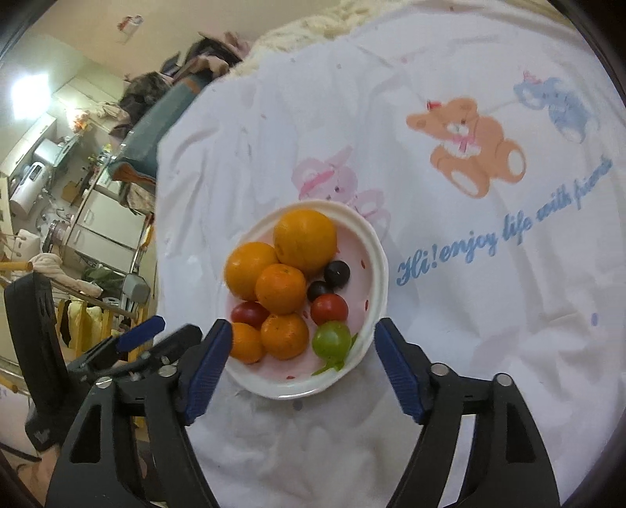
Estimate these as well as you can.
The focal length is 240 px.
> Need the camera-distance difference: the green grape at 332,339 minus the spot at pixel 141,390. Tell me briefly.
103mm.
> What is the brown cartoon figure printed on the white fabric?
A teddy bear
> Guess how far the spot at pixel 378,372 is from the lens. Answer in a sentence.
I'd estimate 163mm.
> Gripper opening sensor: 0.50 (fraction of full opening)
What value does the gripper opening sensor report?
The gripper opening sensor reports 0.50 of full opening.
> If I'm looking through this camera, how far away is the red tomato at 329,308? Tell me briefly.
Depth: 186mm.
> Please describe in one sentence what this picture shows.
A robotic gripper is positioned over a bowl of assorted small round fruit, which rests on a white cloth printed with cartoon animals and blue lettering in a cluttered room.
